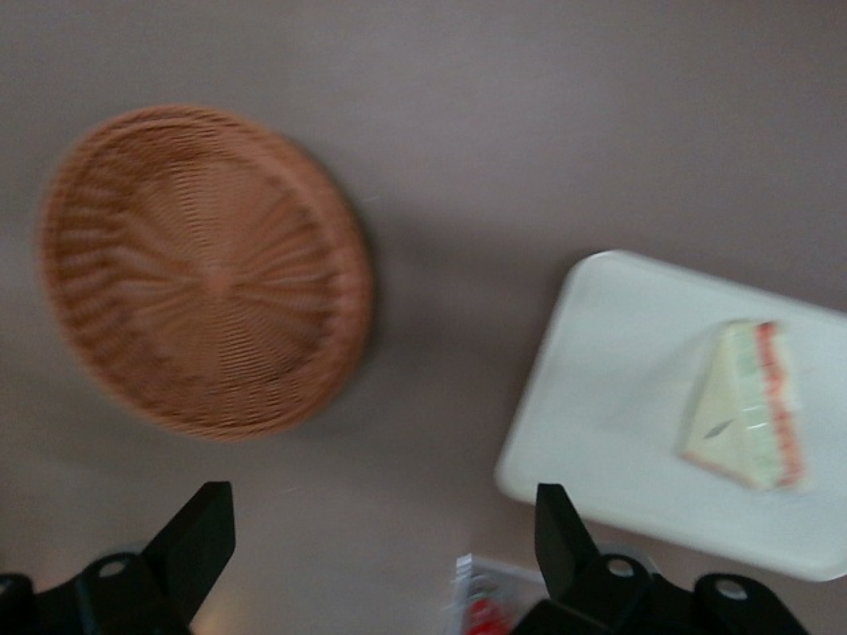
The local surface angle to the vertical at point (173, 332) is 87 degrees.
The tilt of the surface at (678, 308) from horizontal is 0 degrees.
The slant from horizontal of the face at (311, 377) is 48 degrees.
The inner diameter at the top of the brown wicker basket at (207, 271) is 0.270 metres.
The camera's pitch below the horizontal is 72 degrees.
